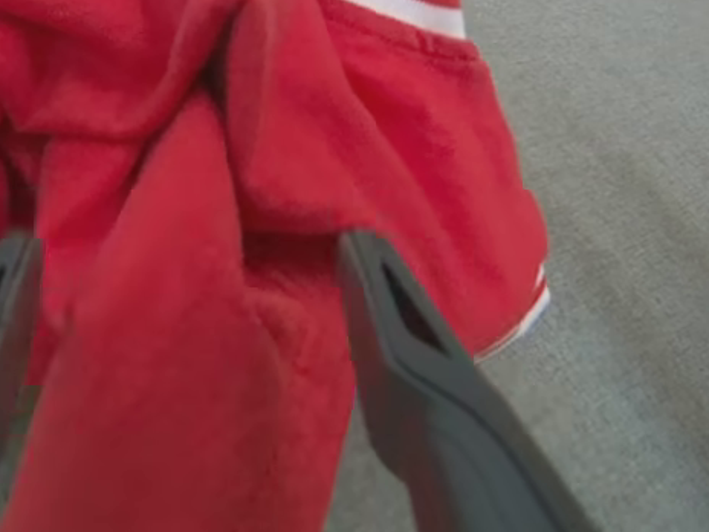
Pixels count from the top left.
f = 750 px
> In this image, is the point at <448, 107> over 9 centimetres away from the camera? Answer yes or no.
yes
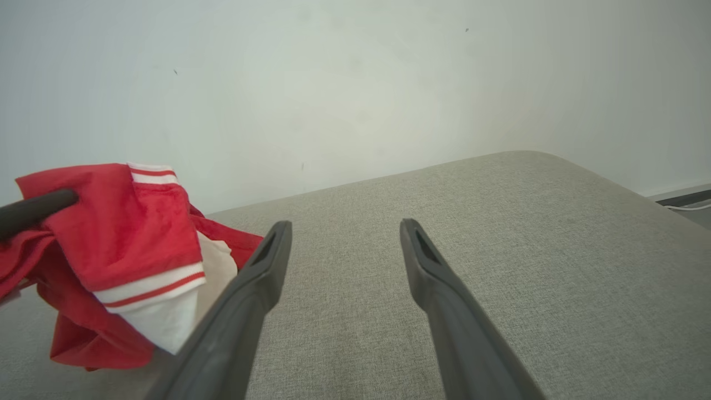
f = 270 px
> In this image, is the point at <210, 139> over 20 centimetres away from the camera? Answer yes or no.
yes
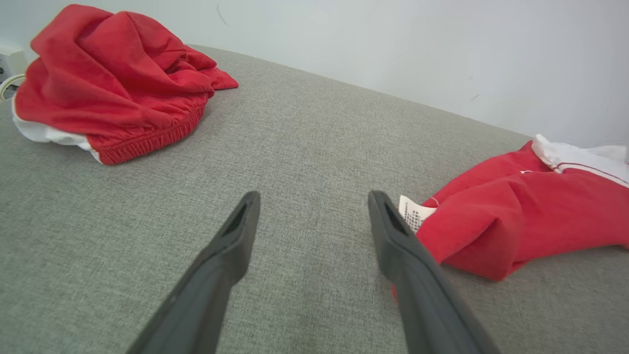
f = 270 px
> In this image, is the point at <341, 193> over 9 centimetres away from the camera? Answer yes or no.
yes
